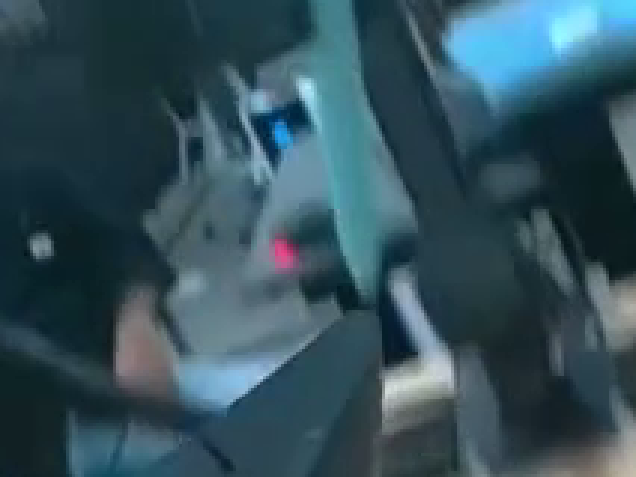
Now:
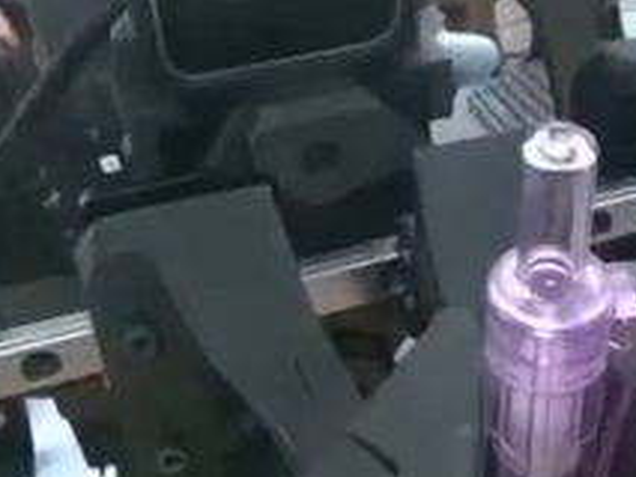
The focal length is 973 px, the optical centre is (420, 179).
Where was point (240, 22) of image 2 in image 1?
moved
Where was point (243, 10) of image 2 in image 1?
moved
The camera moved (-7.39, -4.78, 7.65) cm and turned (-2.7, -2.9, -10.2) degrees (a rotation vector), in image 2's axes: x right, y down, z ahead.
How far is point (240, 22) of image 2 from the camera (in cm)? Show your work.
Match in image 1: it moved, so can't triangulate
Estimated depth ≈ 15.6 cm
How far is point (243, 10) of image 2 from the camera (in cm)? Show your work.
Match in image 1: it moved, so can't triangulate
Estimated depth ≈ 15.5 cm
